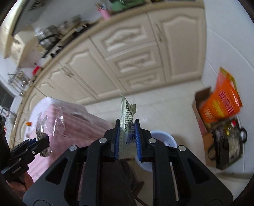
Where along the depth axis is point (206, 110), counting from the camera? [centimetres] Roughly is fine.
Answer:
From the lens, point (206, 110) is about 53 centimetres away.
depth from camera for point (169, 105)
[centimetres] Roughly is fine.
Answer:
Seen from the camera, point (169, 105) lies at a depth of 86 centimetres.
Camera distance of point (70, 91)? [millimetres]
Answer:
From the lens, point (70, 91) is about 1044 millimetres away.
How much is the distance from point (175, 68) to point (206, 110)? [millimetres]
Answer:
As the crow flies, point (175, 68) to point (206, 110) is 431 millimetres.
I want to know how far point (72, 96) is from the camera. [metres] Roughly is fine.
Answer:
Along the camera's viewing axis, point (72, 96) is 1.13 metres out.
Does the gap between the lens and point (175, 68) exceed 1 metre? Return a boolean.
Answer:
False
